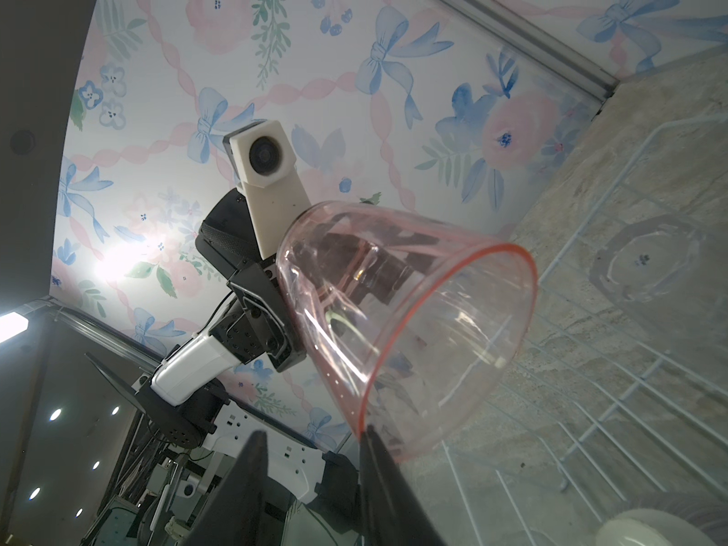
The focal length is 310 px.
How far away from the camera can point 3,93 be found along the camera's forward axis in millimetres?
927

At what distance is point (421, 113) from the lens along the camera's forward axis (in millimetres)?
651

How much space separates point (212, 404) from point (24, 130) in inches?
58.78

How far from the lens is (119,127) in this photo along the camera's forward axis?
588mm

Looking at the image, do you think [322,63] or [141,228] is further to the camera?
[141,228]

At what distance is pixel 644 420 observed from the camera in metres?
0.315

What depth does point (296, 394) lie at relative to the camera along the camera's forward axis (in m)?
0.827

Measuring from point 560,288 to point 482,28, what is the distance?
469 mm

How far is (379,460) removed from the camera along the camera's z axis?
0.260 feet

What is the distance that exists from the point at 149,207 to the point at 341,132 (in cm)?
47.1

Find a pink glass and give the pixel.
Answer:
(410, 330)

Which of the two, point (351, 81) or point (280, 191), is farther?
point (351, 81)

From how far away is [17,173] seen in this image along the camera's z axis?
1.079 metres

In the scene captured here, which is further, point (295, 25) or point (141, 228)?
point (141, 228)

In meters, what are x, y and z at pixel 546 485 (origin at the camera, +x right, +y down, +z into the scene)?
(0.185, 0.207, 0.354)

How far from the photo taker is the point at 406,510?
65 mm

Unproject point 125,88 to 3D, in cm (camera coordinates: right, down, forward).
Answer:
(-50.3, -36.8, 57.1)

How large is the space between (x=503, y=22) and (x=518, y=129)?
0.177 m
